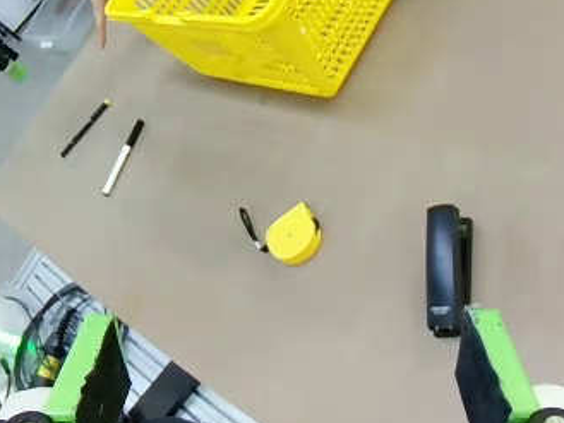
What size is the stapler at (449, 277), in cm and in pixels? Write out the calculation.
Actual span ≈ 12.0 cm
Edges: (449, 204), (449, 336)
Span in pixels = 336 − 204 = 132 px
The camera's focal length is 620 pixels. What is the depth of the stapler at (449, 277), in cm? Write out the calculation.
Depth = focal length × actual span / span in pixels = 620 × 12.0 / 132 = 56.4 cm
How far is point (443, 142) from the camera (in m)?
0.66
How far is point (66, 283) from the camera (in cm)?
108.6
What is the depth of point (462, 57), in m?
0.71
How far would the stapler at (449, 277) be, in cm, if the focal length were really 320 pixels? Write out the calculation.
Depth = focal length × actual span / span in pixels = 320 × 12.0 / 132 = 29.1 cm
